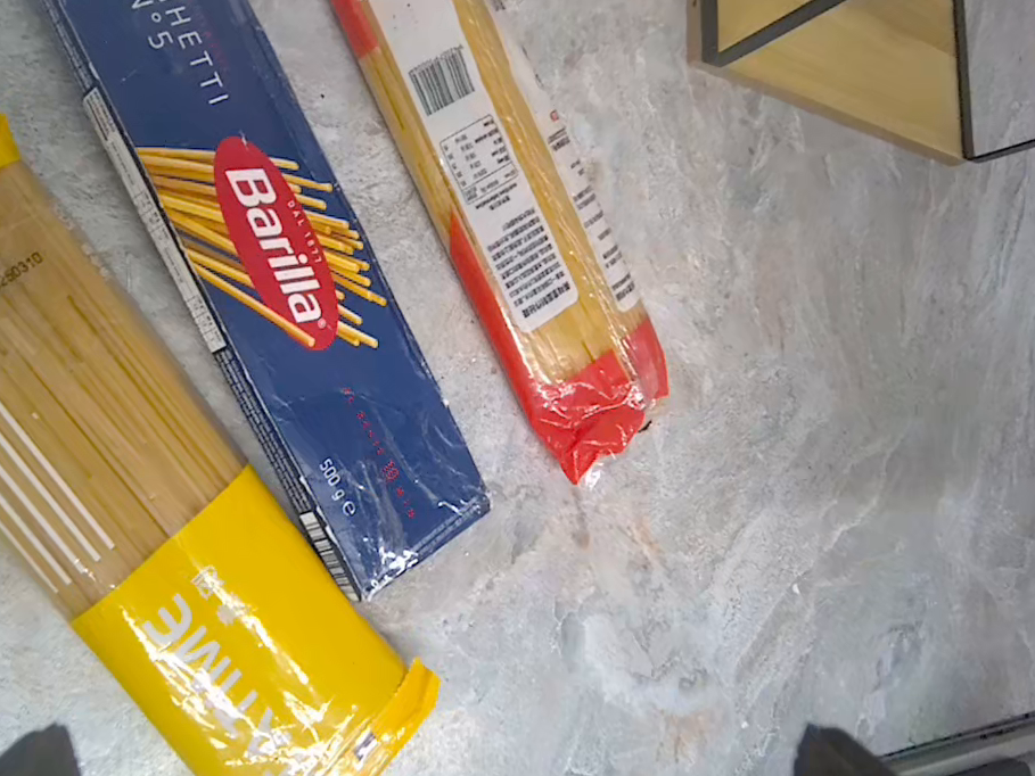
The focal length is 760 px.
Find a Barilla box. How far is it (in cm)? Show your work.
Pixel: (248, 213)
Edge pixels: (166, 263), (336, 181)
Size in pixels = √((336 − 166)² + (263 − 181)²) = 189 px
True size ≈ 7.5 cm
Depth = focal length × true size ÷ size in pixels = 760 × 7.5 ÷ 189 = 30.2 cm
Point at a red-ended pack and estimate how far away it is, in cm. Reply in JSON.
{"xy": [476, 123], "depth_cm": 36.3}
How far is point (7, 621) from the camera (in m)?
0.27
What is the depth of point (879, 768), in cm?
8.5
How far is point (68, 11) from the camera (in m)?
0.27
